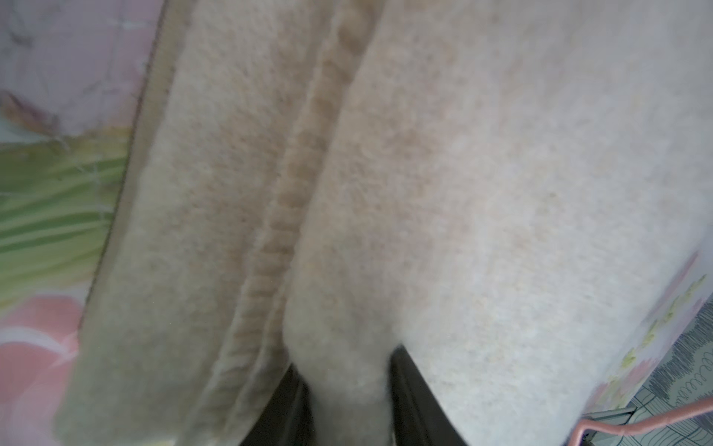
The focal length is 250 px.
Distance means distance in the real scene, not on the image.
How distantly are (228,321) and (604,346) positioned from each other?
16.5 centimetres

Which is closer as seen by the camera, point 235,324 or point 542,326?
point 235,324

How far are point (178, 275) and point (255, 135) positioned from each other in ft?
0.14

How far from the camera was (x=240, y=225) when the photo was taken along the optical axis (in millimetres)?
73

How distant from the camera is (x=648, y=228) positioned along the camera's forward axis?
0.09m

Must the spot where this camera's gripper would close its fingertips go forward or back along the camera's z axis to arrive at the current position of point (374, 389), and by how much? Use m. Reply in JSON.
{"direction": "back", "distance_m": 0.019}

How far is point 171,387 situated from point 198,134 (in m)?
0.07

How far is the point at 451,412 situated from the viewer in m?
0.10

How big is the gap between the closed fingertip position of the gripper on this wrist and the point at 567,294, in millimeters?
87

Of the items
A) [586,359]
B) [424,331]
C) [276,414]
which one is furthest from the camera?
[586,359]

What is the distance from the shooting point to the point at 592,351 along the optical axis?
0.12 m

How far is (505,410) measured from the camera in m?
0.11

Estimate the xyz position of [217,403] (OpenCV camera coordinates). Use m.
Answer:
(-0.045, 0.058, 0.083)

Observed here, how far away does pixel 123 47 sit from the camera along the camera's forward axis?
69 mm

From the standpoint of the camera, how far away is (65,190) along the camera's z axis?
7.5 centimetres

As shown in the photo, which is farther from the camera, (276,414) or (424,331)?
(424,331)

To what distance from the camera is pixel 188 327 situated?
75mm

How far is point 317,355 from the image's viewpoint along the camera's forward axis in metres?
0.07

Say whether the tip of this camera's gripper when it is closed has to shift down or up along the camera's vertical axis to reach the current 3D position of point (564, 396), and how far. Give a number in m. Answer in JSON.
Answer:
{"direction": "down", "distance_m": 0.032}

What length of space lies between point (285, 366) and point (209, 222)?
53 millimetres

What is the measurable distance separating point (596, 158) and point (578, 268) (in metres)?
0.04

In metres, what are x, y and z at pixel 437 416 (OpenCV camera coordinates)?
(0.021, 0.047, 0.063)

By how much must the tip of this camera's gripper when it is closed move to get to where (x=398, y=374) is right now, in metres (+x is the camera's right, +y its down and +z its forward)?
(0.014, -0.005, -0.017)

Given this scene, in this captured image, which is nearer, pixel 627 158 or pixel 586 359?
pixel 627 158

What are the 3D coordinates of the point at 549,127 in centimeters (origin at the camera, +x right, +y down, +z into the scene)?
(5.8, -2.5, 7.3)

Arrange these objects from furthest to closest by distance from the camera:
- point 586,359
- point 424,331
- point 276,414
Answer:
point 586,359 > point 424,331 > point 276,414

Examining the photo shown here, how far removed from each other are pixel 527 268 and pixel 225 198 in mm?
102
